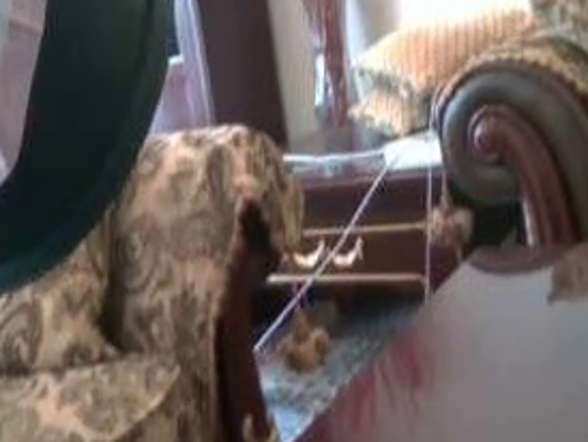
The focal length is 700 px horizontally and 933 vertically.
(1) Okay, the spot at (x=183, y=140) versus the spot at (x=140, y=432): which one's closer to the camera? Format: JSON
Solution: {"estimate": "spot at (x=140, y=432)"}
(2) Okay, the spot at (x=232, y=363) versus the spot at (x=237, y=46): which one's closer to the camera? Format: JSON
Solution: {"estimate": "spot at (x=232, y=363)"}
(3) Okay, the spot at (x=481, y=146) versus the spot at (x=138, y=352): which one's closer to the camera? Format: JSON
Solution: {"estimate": "spot at (x=138, y=352)"}
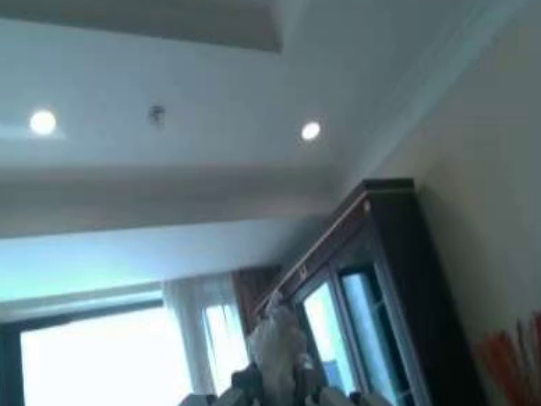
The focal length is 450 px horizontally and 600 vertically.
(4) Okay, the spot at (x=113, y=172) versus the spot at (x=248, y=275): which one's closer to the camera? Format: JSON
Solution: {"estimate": "spot at (x=113, y=172)"}
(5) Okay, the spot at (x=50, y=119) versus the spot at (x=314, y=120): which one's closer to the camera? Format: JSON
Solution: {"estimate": "spot at (x=50, y=119)"}
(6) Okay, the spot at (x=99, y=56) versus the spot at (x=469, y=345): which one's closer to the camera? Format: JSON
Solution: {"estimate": "spot at (x=99, y=56)"}
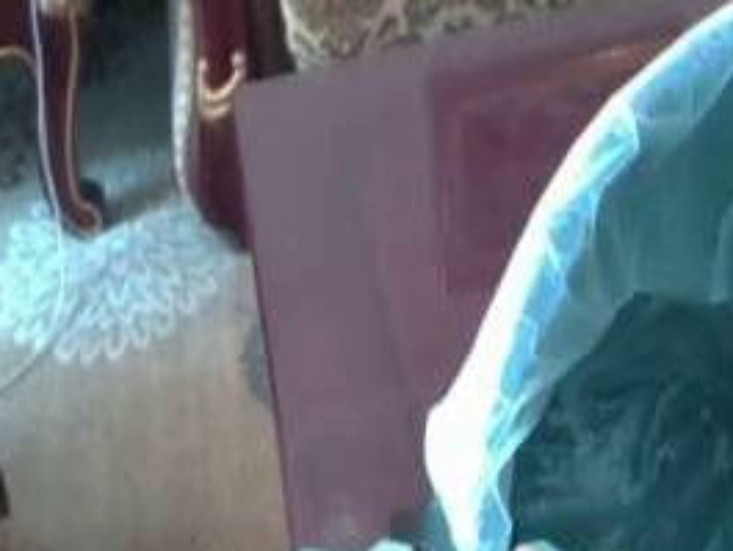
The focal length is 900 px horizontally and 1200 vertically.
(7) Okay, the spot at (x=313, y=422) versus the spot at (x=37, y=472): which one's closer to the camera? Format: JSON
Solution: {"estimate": "spot at (x=313, y=422)"}
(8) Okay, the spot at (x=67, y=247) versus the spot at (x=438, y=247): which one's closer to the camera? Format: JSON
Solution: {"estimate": "spot at (x=438, y=247)"}
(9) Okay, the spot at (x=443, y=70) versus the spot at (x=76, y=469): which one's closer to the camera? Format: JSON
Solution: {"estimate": "spot at (x=443, y=70)"}
